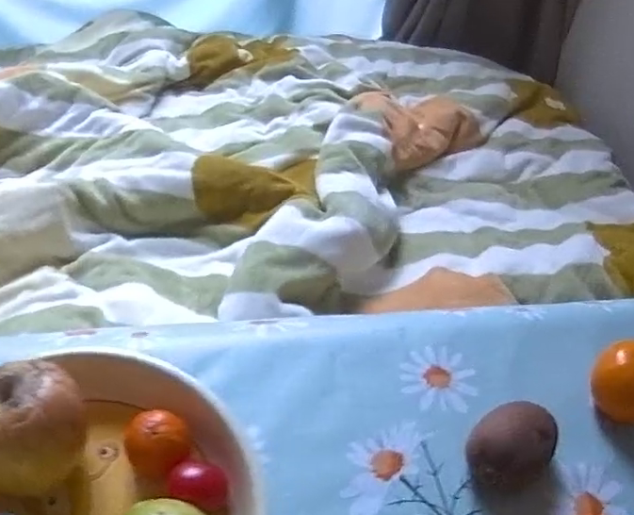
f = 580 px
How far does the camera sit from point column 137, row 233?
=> I'd estimate 720mm.
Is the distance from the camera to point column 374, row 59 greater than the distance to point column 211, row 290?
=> yes
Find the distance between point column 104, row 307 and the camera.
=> The camera is 583mm from point column 104, row 307.
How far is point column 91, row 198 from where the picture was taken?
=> Maybe 709mm.
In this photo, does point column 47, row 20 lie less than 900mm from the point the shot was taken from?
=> no
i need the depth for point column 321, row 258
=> Estimated at 607mm.
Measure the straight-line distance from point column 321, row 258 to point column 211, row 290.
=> They're about 135mm apart.
